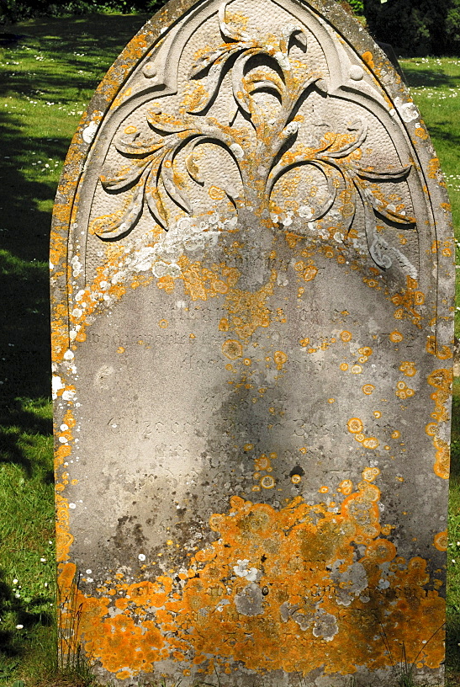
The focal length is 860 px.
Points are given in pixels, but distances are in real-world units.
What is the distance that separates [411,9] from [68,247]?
19901 millimetres

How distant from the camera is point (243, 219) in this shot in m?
3.17

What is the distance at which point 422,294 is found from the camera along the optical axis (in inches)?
123

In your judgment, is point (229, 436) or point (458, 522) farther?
point (458, 522)

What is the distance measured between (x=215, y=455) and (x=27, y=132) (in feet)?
34.8

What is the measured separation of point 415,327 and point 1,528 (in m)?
2.83

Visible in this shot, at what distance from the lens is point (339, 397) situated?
3236mm

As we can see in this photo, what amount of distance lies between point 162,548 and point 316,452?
0.70 metres

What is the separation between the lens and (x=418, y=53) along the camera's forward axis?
72.2 ft

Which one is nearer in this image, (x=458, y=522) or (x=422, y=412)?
(x=422, y=412)

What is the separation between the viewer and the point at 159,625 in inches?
132

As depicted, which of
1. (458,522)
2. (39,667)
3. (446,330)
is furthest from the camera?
(458,522)

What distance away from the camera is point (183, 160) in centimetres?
312

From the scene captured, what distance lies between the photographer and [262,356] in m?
3.25

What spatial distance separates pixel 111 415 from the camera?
3.26 meters

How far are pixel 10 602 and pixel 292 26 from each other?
3012mm

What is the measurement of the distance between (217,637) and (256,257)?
1.48m

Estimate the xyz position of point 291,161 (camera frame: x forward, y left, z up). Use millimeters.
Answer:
(3101, -223, 660)

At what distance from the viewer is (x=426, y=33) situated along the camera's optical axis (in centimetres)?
2091

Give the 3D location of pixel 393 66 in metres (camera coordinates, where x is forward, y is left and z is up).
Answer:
(2.95, -0.57, 0.96)

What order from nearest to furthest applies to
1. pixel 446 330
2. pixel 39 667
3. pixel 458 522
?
pixel 446 330 → pixel 39 667 → pixel 458 522

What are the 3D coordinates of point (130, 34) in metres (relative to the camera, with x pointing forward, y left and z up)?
(20.52, 2.38, 7.40)
